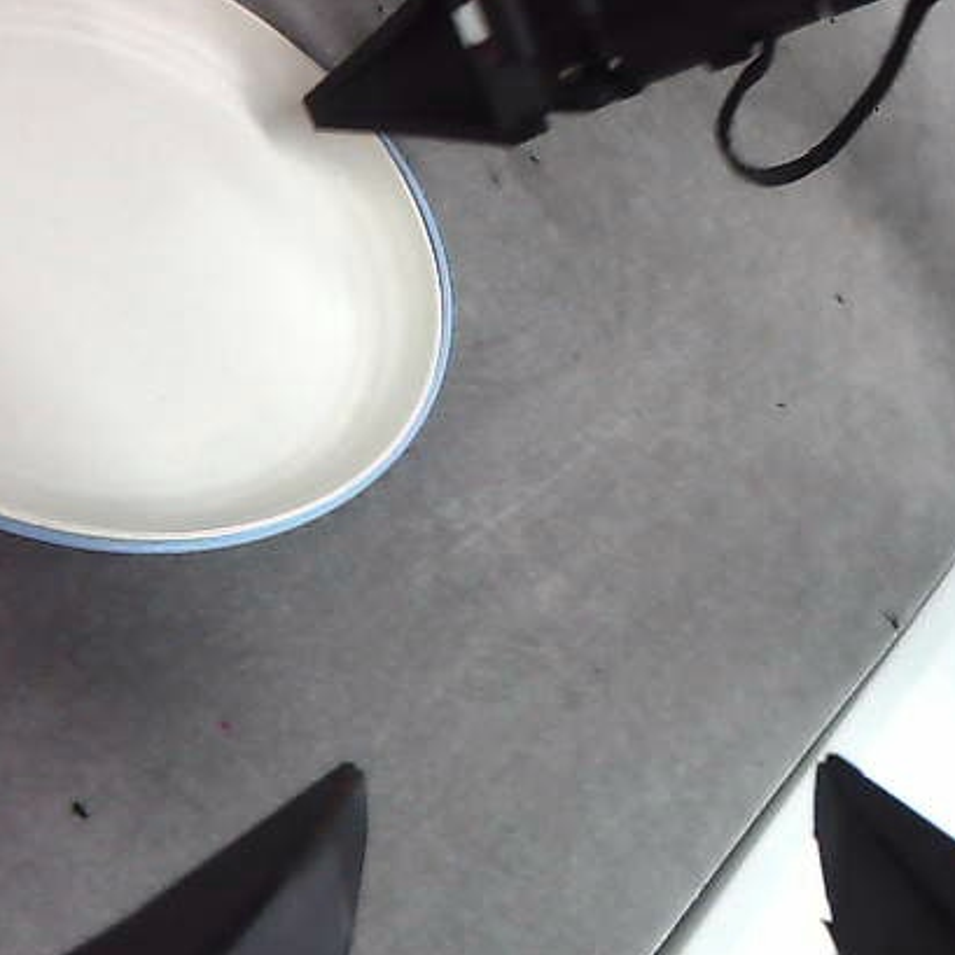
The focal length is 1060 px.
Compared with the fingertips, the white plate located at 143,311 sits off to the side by 13.6 centimeters to the left.
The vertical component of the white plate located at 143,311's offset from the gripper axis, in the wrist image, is 2.2 centimeters up.
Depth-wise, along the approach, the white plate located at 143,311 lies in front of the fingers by 21.8 centimeters.
